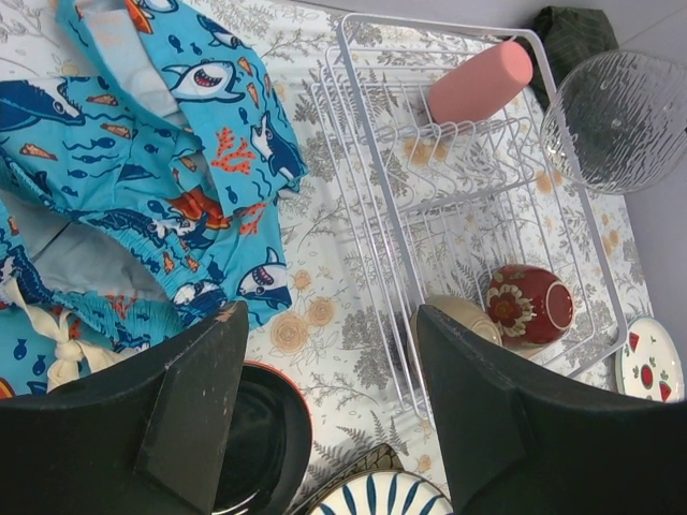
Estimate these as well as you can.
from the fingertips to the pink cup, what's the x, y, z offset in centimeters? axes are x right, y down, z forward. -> (17.1, -21.9, 32.2)
